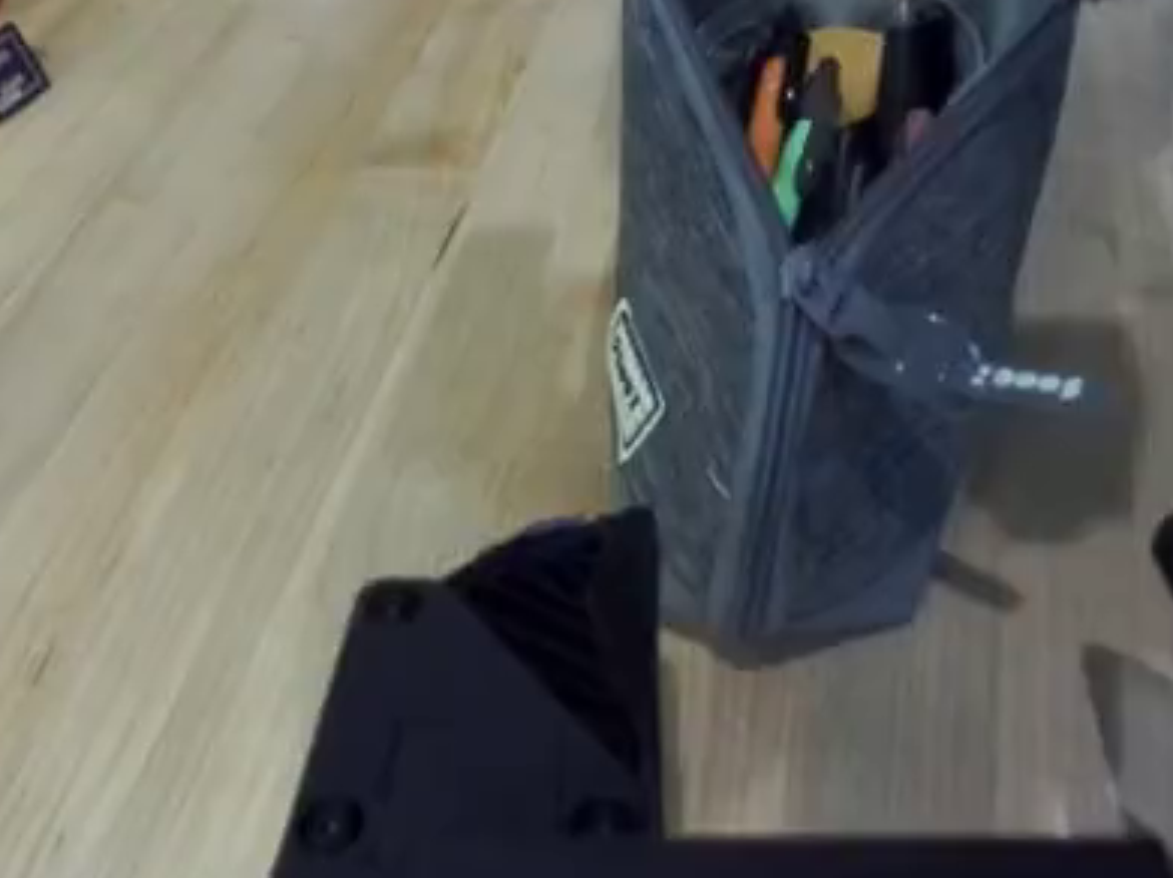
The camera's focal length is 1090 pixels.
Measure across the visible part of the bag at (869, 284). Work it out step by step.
Physical size ≈ 9.4 cm
Edge pixels: (618, 284), (1015, 284)
Size in the image = 1015 - 618 = 397 px
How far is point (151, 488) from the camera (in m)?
0.313
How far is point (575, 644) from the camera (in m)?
0.149
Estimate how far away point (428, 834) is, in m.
0.117
